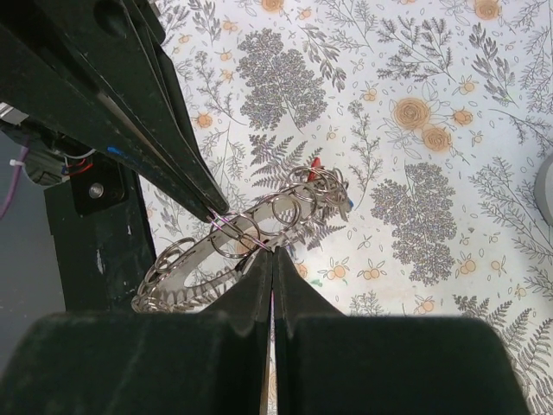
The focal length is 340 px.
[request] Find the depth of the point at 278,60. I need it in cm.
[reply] 43.0cm
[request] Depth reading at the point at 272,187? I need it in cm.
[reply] 39.6cm
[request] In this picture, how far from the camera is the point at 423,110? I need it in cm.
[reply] 38.7cm
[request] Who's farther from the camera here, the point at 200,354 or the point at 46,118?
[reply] the point at 46,118
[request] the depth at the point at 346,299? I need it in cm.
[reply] 35.7cm
